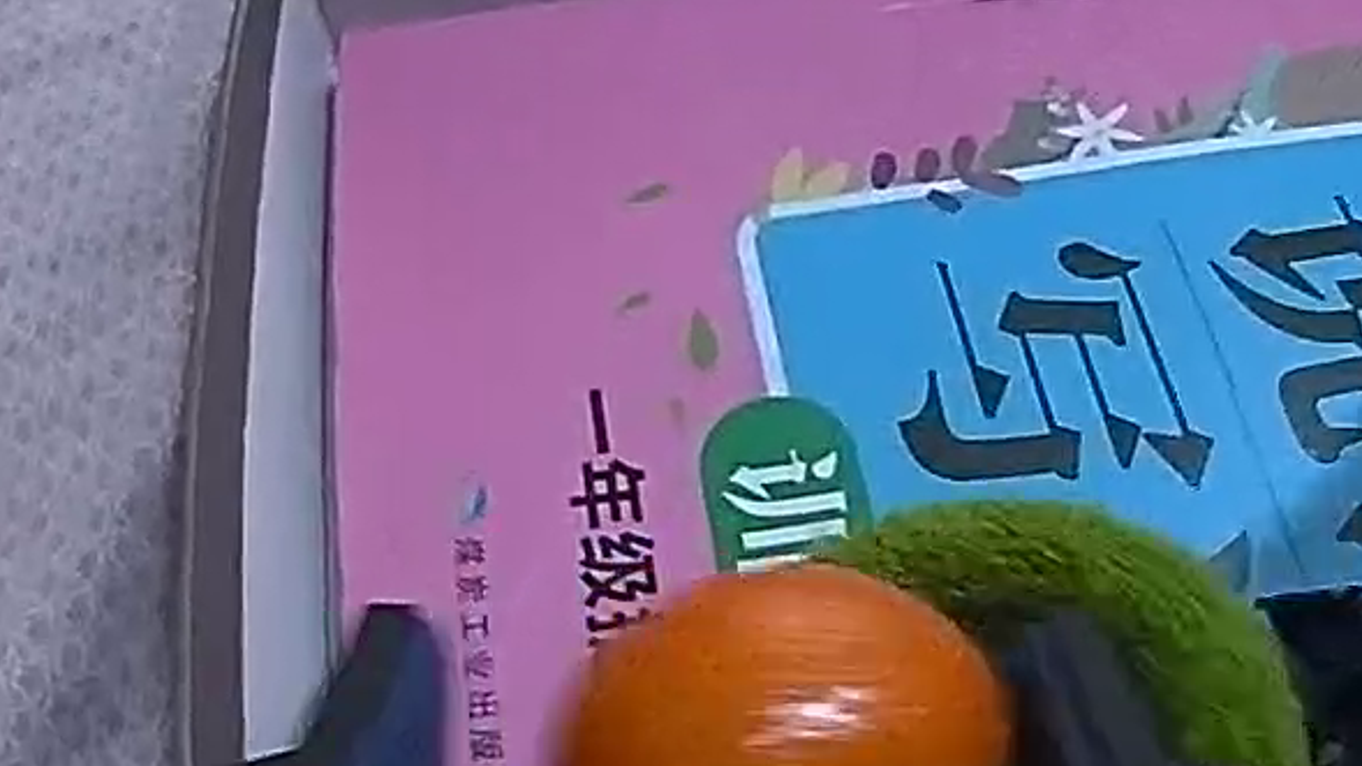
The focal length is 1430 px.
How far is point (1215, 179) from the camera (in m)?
0.205
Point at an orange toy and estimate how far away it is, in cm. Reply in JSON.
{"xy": [785, 748], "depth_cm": 10.0}
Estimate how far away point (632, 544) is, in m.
0.171
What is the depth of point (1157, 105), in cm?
21.4
